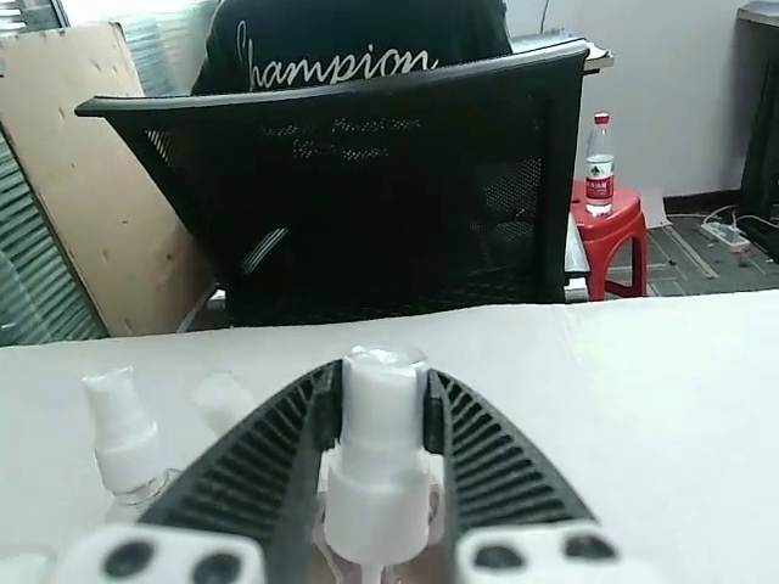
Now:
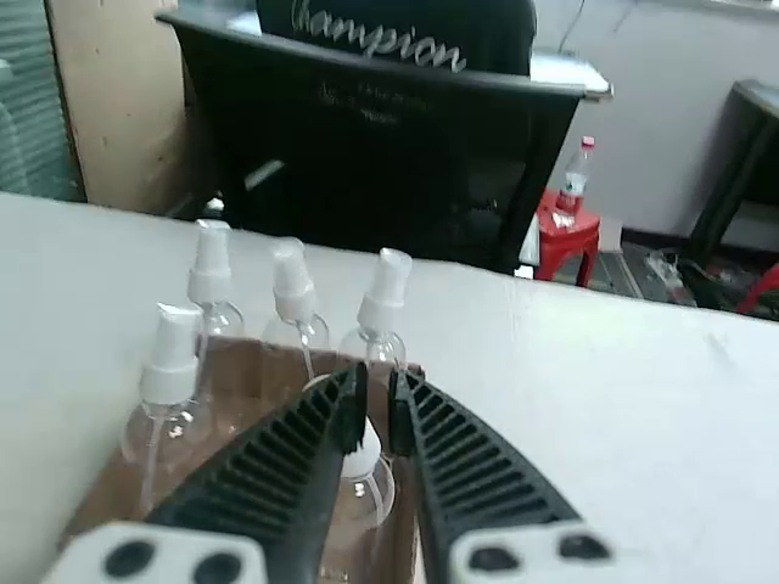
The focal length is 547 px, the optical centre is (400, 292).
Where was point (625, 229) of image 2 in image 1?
[667, 198]
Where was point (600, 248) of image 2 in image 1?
[648, 228]
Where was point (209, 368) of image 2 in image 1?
hidden
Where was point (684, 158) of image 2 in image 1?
[710, 108]
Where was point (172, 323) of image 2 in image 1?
moved
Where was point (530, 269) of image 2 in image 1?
[581, 280]
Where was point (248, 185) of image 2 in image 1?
[250, 265]
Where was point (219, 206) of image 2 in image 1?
[222, 297]
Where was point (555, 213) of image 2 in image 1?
[589, 204]
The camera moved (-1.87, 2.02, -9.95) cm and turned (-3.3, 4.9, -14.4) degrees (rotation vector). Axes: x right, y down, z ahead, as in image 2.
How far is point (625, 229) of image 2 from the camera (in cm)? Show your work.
In image 1: (667, 198)
Lens distortion: small
With the camera's turn undone = (667, 198) rotated by (3.3, -4.9, 14.4) degrees = (632, 232)
Parallax in x = 632 − 625 = 7 px, too small to triangulate
Estimated depth ≈ 196.6 cm
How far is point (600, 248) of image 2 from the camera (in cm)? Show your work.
In image 1: (648, 228)
Lens distortion: small
With the camera's turn undone = (648, 228) rotated by (3.3, -4.9, 14.4) degrees = (607, 255)
Parallax in x = 607 − 600 = 7 px, too small to triangulate
Estimated depth ≈ 191.9 cm
